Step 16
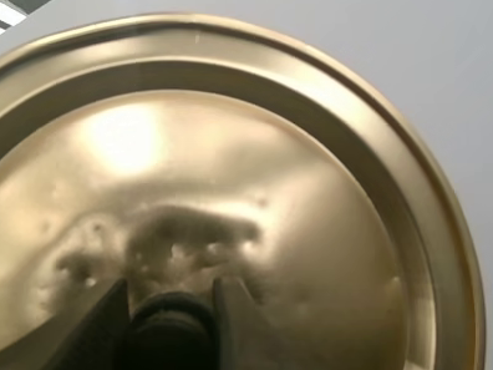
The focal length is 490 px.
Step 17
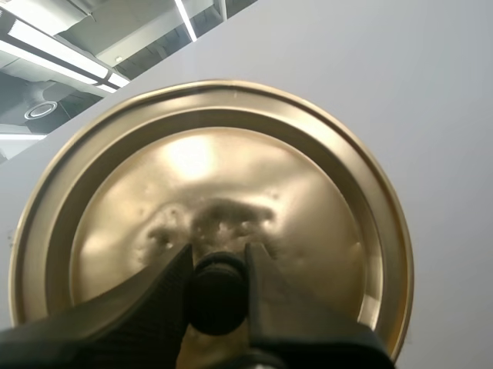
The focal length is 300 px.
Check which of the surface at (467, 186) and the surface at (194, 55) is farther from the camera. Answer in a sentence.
Given the surface at (467, 186) and the surface at (194, 55), the farther one from the lens is the surface at (194, 55).
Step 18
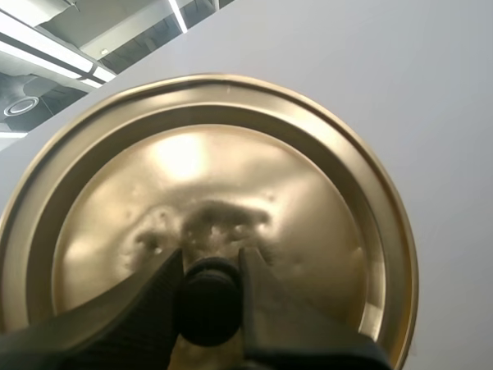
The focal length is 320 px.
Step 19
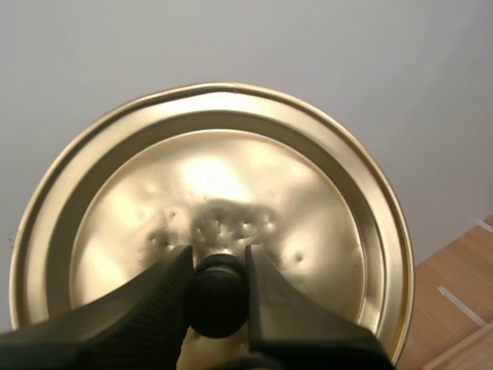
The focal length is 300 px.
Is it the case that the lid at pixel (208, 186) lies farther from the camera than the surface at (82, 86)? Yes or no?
no
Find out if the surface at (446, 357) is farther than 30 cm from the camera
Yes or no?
yes
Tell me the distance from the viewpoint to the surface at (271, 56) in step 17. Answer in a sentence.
Looking through the camera, the surface at (271, 56) in step 17 is about 38.5 cm away.
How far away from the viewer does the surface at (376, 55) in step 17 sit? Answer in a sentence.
The depth at the surface at (376, 55) in step 17 is 37.2 cm.
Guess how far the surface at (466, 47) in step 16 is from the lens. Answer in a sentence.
The depth of the surface at (466, 47) in step 16 is 36.6 cm.
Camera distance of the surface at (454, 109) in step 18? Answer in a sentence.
Looking through the camera, the surface at (454, 109) in step 18 is about 35.1 cm away.
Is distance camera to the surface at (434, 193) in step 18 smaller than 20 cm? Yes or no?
no
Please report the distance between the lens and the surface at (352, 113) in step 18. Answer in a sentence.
The distance between the camera and the surface at (352, 113) in step 18 comes out to 36.2 cm.
